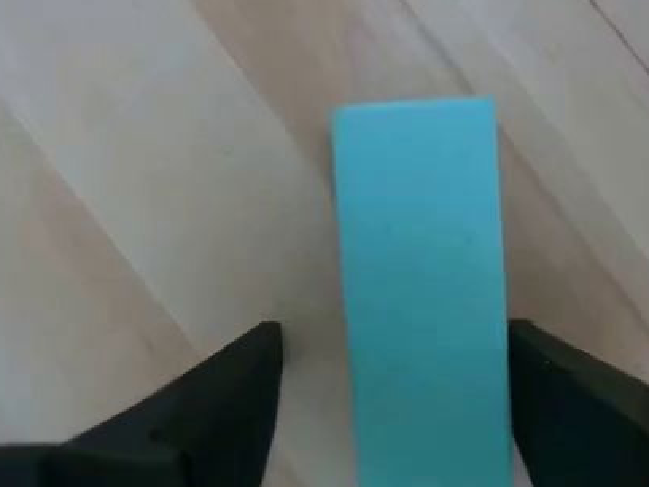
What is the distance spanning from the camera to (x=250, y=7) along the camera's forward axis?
102 mm

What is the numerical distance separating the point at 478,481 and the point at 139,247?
7.8cm

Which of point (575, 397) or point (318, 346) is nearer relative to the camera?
point (575, 397)

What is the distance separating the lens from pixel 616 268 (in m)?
0.100

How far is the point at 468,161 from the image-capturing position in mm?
81

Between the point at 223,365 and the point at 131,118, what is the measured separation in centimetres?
5.5

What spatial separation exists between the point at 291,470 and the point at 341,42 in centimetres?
8.8

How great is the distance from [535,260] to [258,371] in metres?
0.058

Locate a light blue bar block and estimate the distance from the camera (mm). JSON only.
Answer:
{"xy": [419, 285], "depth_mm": 82}

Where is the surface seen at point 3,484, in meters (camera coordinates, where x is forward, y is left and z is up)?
(0.036, 0.022, -0.017)

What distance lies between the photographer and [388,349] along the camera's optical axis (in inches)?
3.25

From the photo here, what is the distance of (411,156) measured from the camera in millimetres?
81

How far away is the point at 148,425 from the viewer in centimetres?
6.4

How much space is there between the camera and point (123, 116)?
0.346ft

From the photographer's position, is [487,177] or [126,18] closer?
[487,177]

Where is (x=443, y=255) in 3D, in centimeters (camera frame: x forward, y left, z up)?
(8.2, -1.9, -0.2)

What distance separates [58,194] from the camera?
10.7cm
